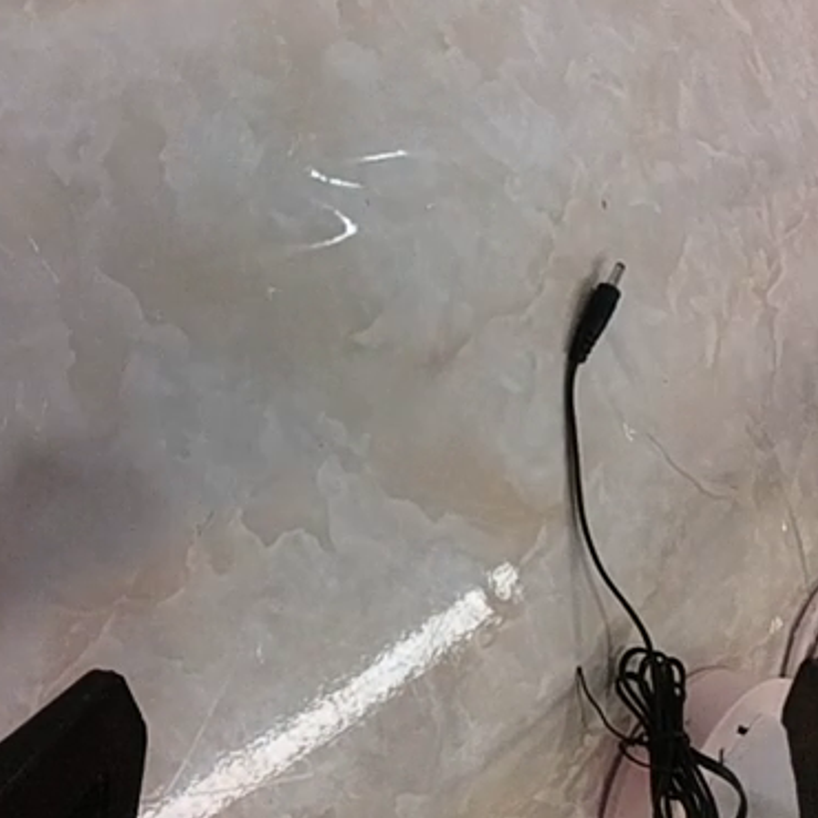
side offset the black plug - right by 1.8 in
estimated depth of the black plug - 9.6 in
